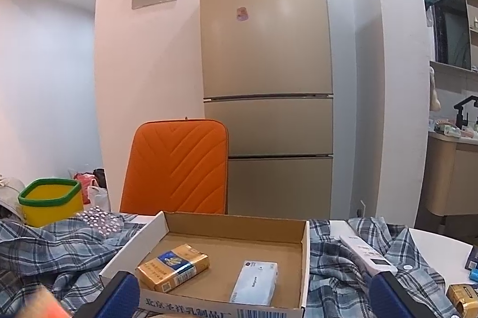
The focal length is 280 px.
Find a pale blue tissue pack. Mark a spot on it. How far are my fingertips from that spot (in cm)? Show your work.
Where the fingertips would meet: at (257, 269), depth ≈ 12.9 cm
Pale blue tissue pack: at (255, 282), depth ≈ 30.0 cm
Forward = object depth - fingertip depth = 30.0 - 12.9 = 17.1 cm
Right of the fingertips ≈ 0.0 cm
Down from the fingertips ≈ 6.4 cm
Distance = sqrt(forward^2 + right^2 + down^2) = sqrt(17.1^2 + 0.0^2 + 6.4^2) = 18.3 cm
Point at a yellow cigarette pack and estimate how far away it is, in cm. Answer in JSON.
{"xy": [172, 266], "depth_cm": 34.1}
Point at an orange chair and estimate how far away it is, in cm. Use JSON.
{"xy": [179, 169], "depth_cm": 73.2}
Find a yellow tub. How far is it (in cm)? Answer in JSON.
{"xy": [51, 202], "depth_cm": 41.2}
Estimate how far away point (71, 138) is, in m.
2.79
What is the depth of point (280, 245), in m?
0.42
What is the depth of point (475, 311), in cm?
22.1
